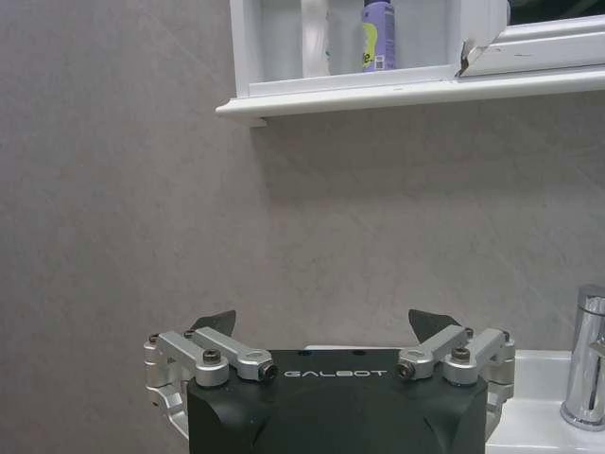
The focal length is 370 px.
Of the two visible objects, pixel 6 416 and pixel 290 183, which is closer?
pixel 290 183

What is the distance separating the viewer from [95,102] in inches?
24.34

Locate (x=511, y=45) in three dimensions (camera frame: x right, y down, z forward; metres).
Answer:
(0.228, -0.203, 0.400)

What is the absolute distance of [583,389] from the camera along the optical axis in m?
0.48

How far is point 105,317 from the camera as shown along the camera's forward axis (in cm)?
68.5

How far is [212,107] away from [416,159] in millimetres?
327

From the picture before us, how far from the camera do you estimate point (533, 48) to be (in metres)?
0.40

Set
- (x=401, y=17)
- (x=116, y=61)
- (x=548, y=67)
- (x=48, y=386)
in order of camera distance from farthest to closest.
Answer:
(x=48, y=386) > (x=116, y=61) > (x=401, y=17) > (x=548, y=67)

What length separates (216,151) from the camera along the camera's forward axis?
23.42 inches

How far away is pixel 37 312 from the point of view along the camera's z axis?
2.328ft

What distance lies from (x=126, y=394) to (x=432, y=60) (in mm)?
786

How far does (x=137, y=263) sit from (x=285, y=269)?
10.57 inches

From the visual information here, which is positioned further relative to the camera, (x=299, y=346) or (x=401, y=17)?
(x=299, y=346)

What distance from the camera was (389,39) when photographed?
18.65 inches

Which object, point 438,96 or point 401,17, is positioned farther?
point 401,17

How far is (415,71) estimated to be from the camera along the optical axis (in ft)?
1.42

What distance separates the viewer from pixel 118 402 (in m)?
0.71

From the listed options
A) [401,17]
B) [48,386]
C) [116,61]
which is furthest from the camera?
[48,386]

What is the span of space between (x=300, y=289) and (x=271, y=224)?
0.12m

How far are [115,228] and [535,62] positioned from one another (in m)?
0.66

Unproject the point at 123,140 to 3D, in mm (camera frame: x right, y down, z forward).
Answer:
(-304, -153, 620)

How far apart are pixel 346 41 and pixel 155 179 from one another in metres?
0.37

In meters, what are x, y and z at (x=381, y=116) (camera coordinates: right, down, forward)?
(0.114, -0.168, 0.541)
